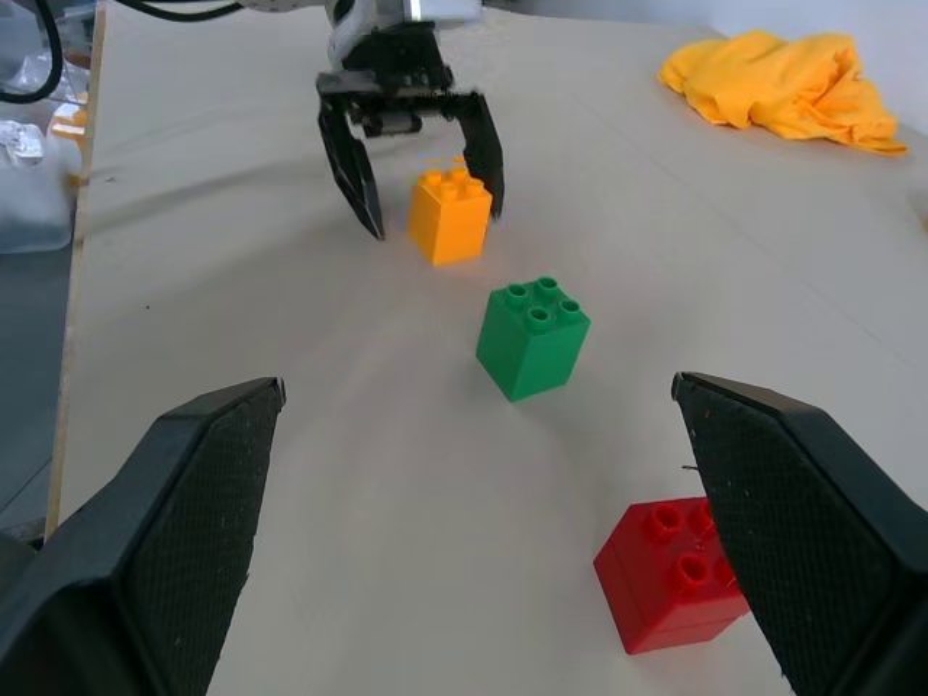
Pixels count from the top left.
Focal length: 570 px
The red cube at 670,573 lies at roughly 6.2 in from the camera.
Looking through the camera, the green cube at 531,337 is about 9.0 in away.
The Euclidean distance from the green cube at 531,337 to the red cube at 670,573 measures 4.0 in.
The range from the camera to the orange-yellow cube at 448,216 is 11.8 in.
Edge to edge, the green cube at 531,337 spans 1.9 in.
